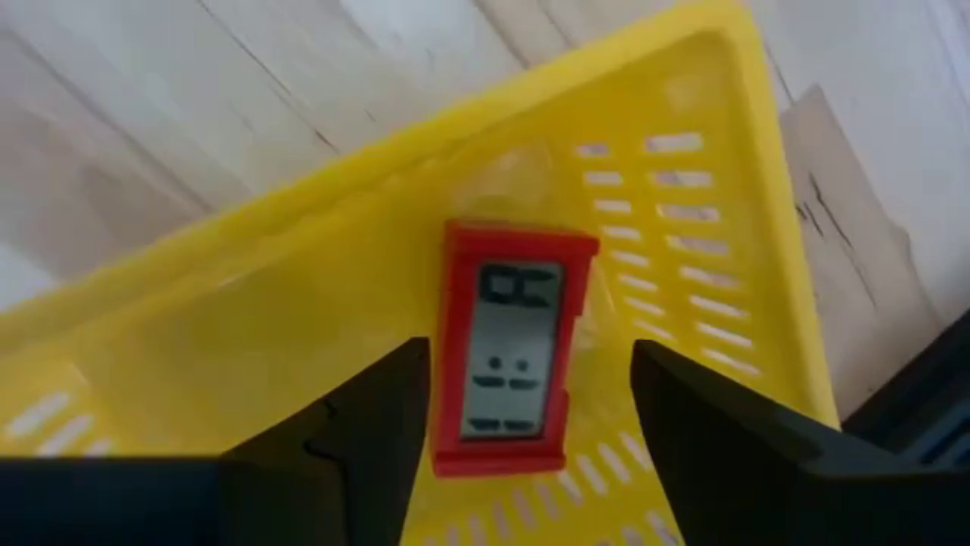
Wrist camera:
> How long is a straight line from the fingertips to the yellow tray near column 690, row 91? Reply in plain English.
The gap from the gripper tips to the yellow tray near column 690, row 91 is around 6.1 cm.
